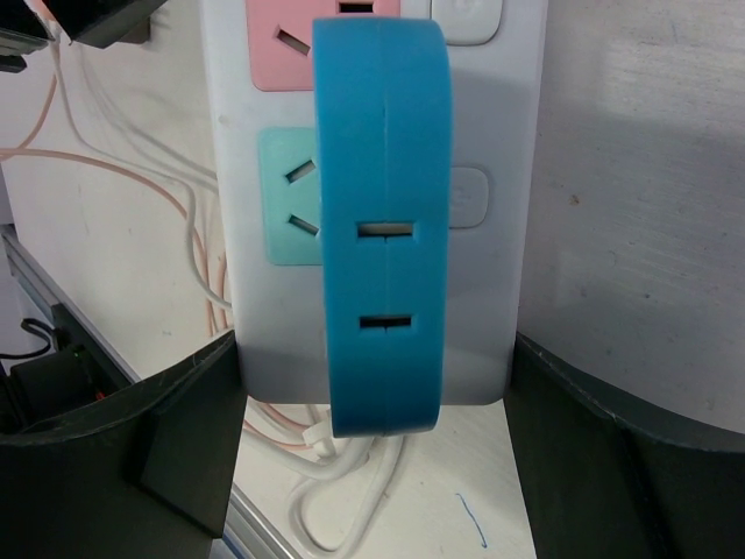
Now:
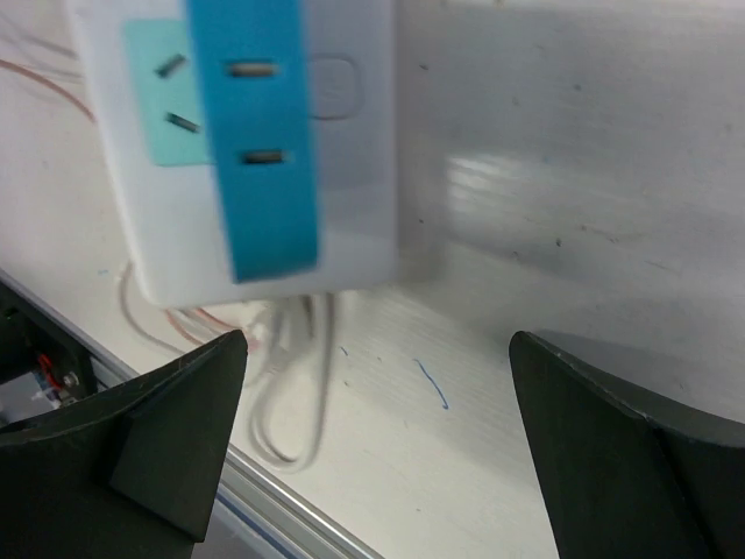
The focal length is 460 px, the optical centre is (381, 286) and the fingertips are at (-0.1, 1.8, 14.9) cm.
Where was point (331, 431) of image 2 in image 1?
[373, 535]
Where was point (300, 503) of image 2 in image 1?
out of view
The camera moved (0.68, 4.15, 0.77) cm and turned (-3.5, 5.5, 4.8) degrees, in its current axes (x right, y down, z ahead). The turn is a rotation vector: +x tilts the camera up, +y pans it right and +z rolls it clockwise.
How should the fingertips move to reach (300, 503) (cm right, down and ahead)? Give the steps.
In image 1: out of view, so can't triangulate
Depth by eye ~ 28.0 cm
Right of the camera = (x - centre x) * depth / focal length = (300 - 381) * 28.0 / 460 = -4.9 cm
Down from the camera = (y - centre y) * depth / focal length = (503 - 286) * 28.0 / 460 = 13.2 cm
From the fingertips = (right, down, depth) - fingertips = (-4.9, 13.2, 28.0) - (-0.1, 1.8, 14.9) = (-4.8, 11.4, 13.1) cm
Would the fingertips close on that exact spot? no
